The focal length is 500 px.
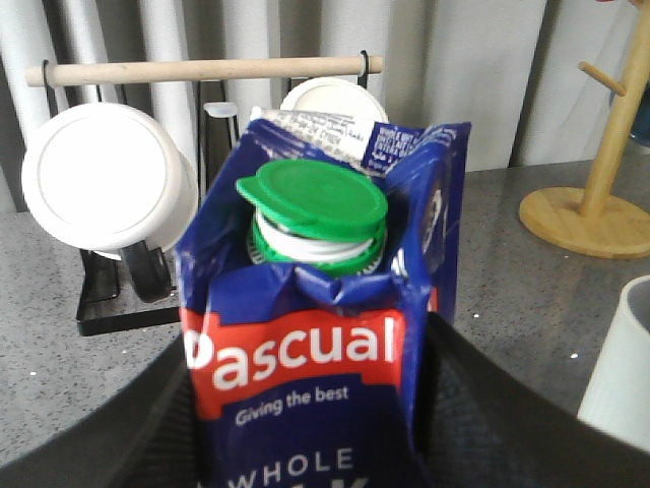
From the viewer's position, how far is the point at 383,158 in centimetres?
12.2

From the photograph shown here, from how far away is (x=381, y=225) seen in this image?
97mm

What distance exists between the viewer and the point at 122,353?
34.6 centimetres

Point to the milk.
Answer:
(325, 304)

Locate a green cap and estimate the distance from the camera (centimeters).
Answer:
(312,195), 9.6 centimeters

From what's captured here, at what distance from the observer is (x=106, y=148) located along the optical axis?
0.284 meters

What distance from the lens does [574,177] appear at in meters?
0.629

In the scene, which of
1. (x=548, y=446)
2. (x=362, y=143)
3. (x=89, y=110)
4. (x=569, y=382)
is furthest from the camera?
(x=569, y=382)

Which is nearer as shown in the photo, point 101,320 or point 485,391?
point 485,391

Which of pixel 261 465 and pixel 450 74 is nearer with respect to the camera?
pixel 261 465

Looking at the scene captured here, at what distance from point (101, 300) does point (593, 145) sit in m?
0.620

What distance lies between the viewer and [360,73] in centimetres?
37.6

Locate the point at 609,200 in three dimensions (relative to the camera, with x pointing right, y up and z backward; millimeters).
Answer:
(310, 22, -546)

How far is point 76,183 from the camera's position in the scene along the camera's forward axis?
0.921 feet

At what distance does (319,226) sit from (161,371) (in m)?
0.037

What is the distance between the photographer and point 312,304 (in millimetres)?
89

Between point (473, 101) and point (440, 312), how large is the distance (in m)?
0.521

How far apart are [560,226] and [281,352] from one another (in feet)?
1.569

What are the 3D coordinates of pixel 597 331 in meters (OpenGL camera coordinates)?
(0.206, -0.084, -0.380)
